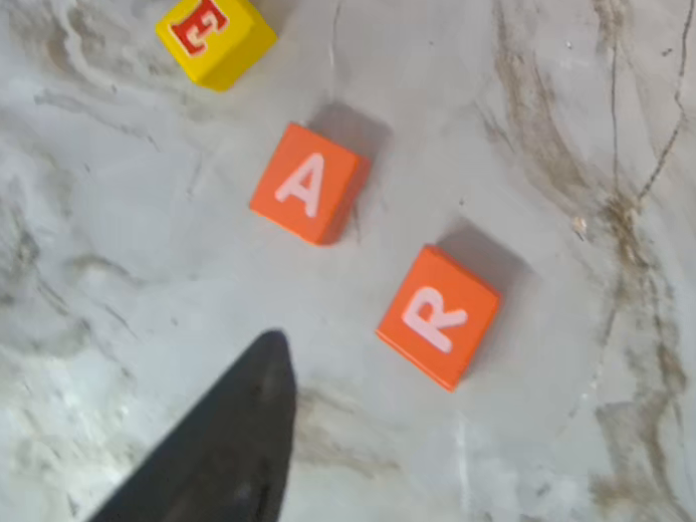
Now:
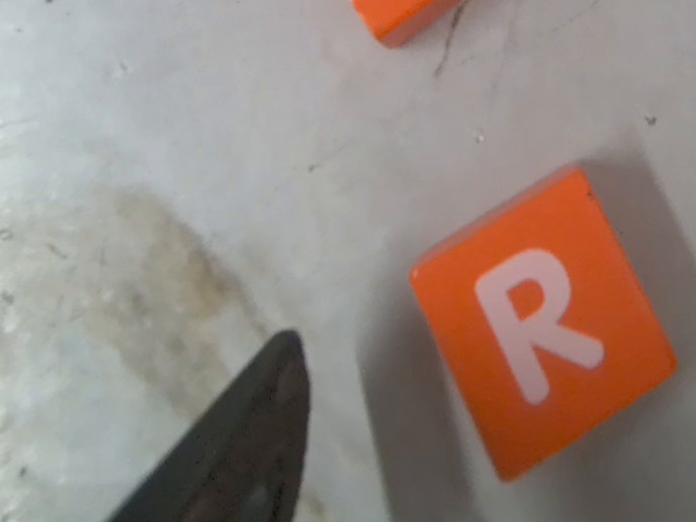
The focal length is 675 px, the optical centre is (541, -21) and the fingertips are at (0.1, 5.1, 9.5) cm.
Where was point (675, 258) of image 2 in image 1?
[497, 255]
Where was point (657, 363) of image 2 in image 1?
[492, 302]
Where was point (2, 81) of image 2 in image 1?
[171, 370]
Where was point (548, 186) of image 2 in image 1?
[417, 259]
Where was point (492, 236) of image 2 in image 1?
[403, 296]
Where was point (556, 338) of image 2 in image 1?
[445, 319]
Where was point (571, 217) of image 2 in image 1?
[429, 265]
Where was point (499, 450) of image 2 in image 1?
[443, 380]
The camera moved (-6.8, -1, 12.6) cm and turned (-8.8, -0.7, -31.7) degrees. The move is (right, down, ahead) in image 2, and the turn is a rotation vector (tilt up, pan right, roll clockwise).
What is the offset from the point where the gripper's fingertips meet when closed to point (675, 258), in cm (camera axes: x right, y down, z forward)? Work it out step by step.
Same point in image 1: (497, 255)
Lens distortion: small
Without the rotation = (497, 255) rotated by (8.8, 0.7, 31.7) degrees = (402, 87)
Parallax in x = 402 - 675 = -273 px
Pixels from centre = 402 - 541 = -139 px
Depth = (focal length · move right - pixels from centre · move ahead) / parallax = (675 · (-6.8) - (-139) · 12.6) / (-273) = (-4590 - (-1751.4)) / (-273) = -2838.6 / (-273) = 10.4 cm
Right of the camera ≈ 2.1 cm
Down from the camera ≈ 4.0 cm
Offset = (right, down, depth) - fingertips = (2.1, 4.0, 10.4) - (0.1, 5.1, 9.5) = (2.0, -1.1, 0.9) cm
Is that point where the fingertips would close? maybe
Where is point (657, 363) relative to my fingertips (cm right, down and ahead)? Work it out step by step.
Same point in image 1: (492, 302)
Lens distortion: small, but non-square pixels can throw off triangulation
Depth by eye ≈ 9.7 cm
Right of the camera ≈ 1.7 cm
Down from the camera ≈ 5.1 cm
Offset = (right, down, depth) - fingertips = (1.7, 5.1, 9.7) - (0.1, 5.1, 9.5) = (1.6, 0.0, 0.2) cm
Is that point where the fingertips would close? yes
